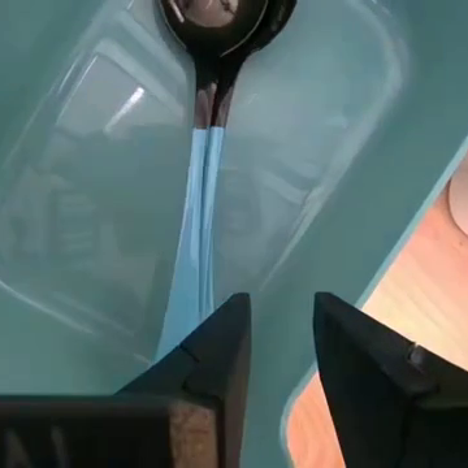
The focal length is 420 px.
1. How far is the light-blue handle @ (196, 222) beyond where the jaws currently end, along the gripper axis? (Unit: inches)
2.5 inches
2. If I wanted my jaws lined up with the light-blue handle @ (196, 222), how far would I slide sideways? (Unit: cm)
left by 2.8 centimeters
